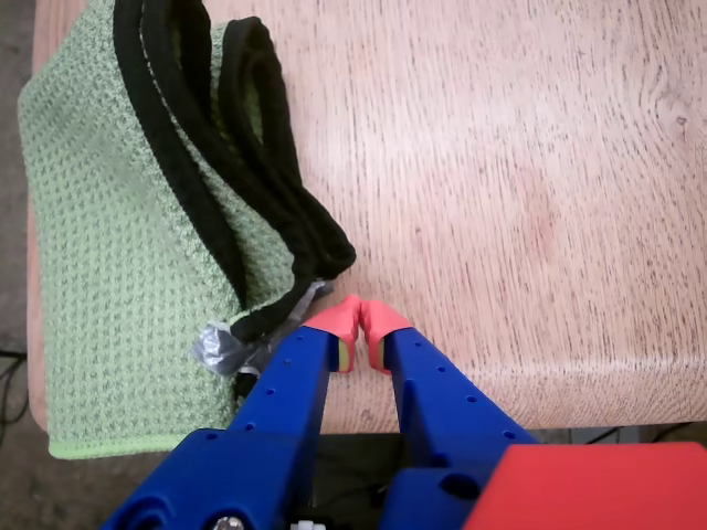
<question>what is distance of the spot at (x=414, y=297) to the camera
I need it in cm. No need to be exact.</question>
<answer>23</answer>
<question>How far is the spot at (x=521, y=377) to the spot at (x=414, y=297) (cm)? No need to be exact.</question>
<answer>4</answer>
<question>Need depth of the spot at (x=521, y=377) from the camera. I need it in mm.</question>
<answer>220</answer>
